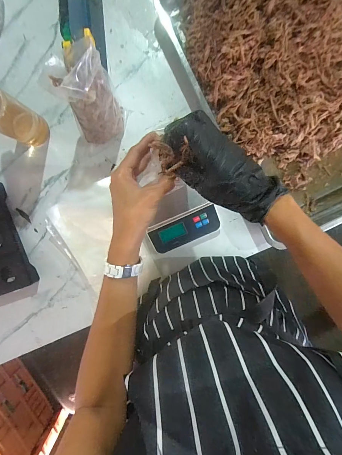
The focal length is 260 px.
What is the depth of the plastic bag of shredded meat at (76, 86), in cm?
49.4
